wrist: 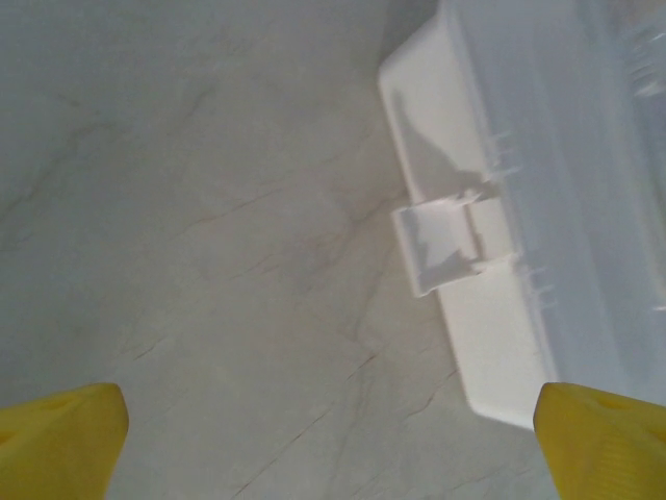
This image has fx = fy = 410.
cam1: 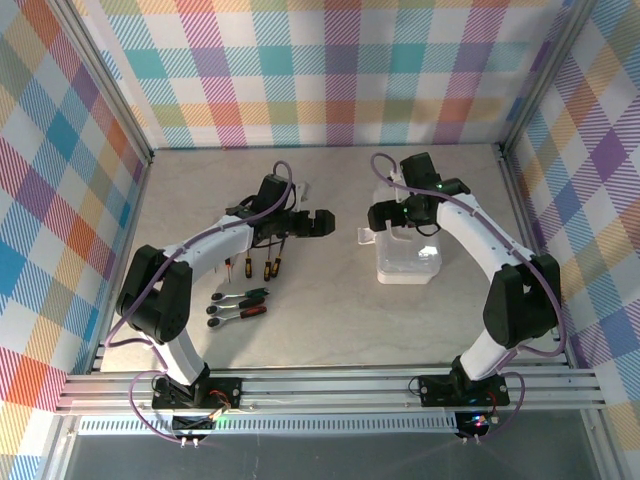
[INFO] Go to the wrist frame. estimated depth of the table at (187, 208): 19.7 cm
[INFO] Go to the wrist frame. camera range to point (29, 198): 16.5 cm
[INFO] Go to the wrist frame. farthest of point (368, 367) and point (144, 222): Point (368, 367)
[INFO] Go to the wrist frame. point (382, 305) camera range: 24.9 cm
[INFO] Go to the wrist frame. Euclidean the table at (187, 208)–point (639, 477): 18.6 cm
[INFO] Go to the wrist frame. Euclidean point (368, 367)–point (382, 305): 3.7 cm
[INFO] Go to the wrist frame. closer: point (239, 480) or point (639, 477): Point (639, 477)
